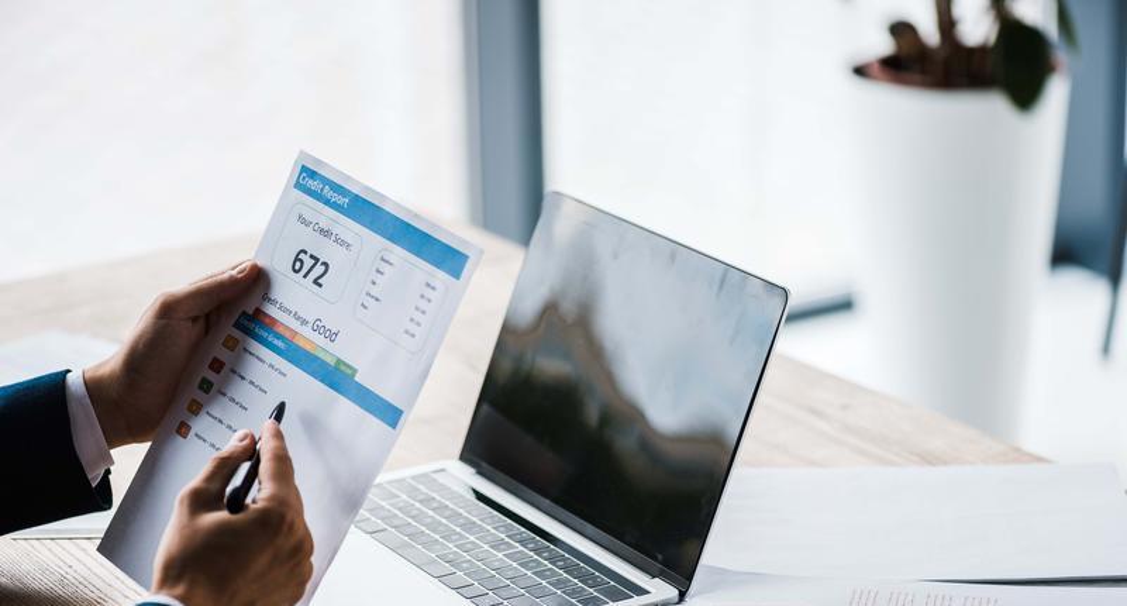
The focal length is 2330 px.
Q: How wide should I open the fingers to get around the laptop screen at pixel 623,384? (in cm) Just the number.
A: 25
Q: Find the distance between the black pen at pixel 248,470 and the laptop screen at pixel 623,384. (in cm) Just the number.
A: 31
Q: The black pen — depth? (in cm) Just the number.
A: 156
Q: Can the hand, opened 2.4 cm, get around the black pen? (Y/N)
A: Y
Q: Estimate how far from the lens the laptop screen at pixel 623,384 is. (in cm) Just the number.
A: 172
